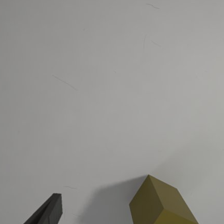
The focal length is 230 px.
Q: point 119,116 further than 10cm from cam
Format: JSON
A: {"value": true}
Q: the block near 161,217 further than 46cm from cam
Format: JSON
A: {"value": false}
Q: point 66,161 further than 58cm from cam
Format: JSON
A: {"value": false}
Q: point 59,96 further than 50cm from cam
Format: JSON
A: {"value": false}
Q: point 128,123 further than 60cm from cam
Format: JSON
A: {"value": false}
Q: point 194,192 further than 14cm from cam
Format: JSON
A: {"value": true}
